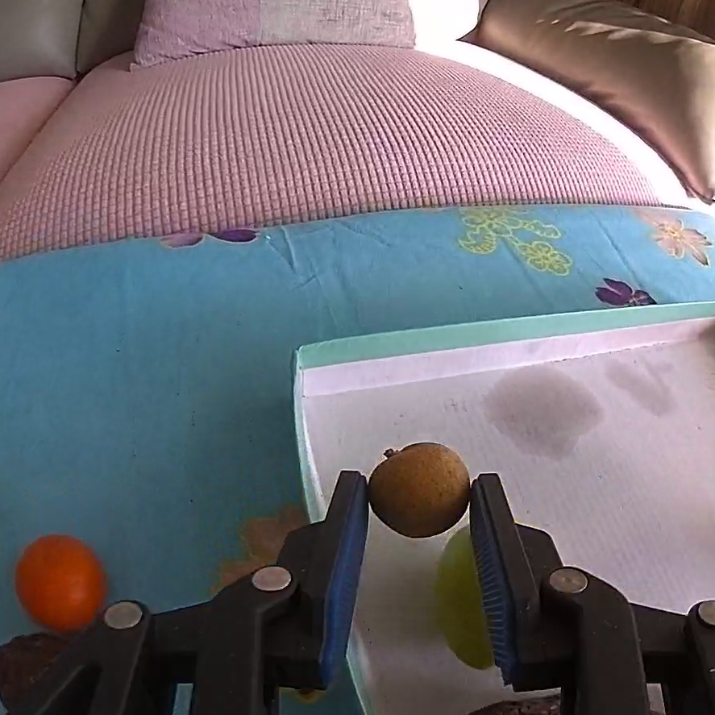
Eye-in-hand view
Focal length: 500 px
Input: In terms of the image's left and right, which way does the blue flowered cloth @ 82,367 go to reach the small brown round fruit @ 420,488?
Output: Right.
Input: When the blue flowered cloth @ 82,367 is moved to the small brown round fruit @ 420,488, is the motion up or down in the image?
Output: Down.
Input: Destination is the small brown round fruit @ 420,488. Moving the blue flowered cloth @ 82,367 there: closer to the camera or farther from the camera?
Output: Closer.
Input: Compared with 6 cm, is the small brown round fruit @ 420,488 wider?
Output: No.
